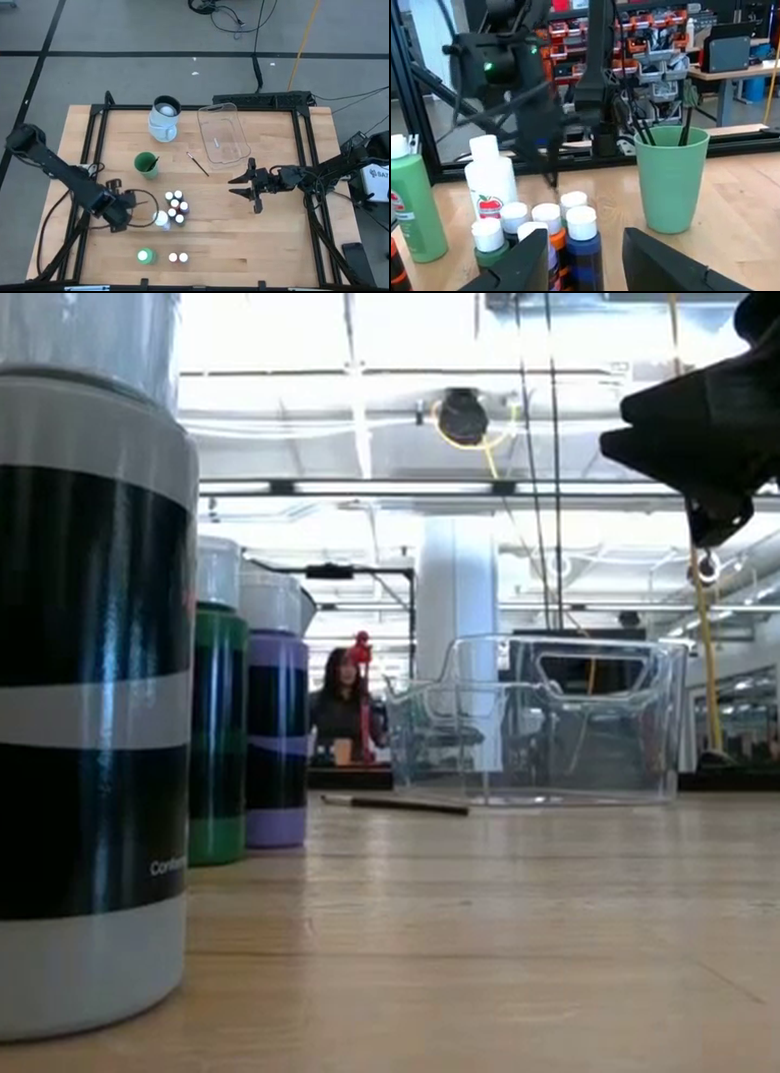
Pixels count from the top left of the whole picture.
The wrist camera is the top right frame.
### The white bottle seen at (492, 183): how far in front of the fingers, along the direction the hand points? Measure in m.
0.210

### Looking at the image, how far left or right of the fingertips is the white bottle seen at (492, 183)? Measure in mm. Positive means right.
-70

